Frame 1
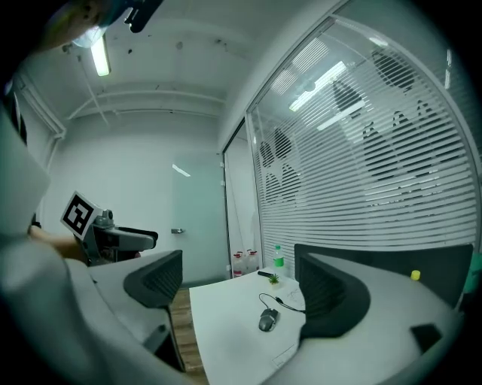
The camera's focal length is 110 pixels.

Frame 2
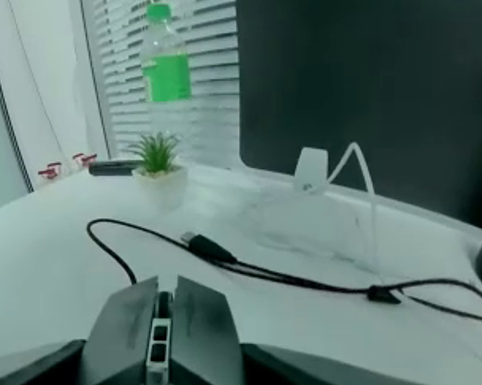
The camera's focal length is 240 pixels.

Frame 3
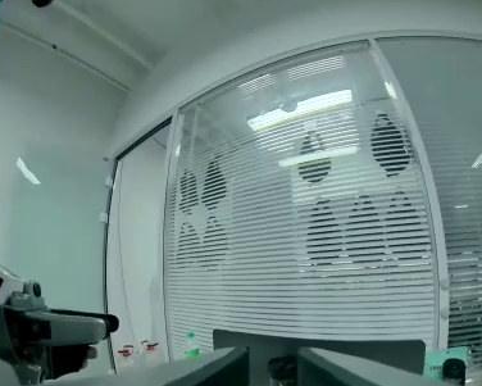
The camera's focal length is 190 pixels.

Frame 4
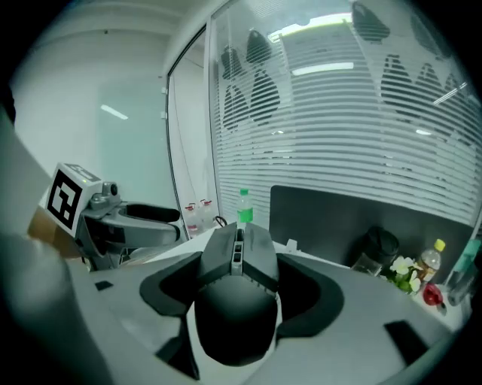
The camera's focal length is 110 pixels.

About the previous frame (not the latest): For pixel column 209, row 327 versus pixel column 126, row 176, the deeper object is pixel column 126, row 176.
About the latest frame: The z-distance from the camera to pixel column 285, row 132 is thirty-six centimetres.
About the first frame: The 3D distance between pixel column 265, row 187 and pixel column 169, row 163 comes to one hundred sixty-six centimetres.
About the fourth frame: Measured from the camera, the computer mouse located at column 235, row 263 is nine centimetres away.
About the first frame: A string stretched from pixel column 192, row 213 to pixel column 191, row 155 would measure one hundred centimetres.
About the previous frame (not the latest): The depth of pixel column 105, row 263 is one hundred forty-seven centimetres.
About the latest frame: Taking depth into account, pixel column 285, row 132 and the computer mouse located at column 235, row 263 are forty-three centimetres apart.
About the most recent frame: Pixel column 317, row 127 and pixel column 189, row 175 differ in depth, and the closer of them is pixel column 317, row 127.
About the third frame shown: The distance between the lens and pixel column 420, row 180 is fifty-two centimetres.
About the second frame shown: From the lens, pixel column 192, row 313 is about ten centimetres away.
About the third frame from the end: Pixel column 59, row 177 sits one hundred twenty-three centimetres from the camera.
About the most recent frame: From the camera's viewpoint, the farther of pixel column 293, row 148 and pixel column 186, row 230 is pixel column 186, row 230.
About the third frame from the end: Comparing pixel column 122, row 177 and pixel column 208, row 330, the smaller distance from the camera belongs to pixel column 208, row 330.
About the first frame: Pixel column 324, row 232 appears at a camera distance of forty-eight centimetres.
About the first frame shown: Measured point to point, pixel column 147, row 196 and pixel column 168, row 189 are thirty-seven centimetres apart.
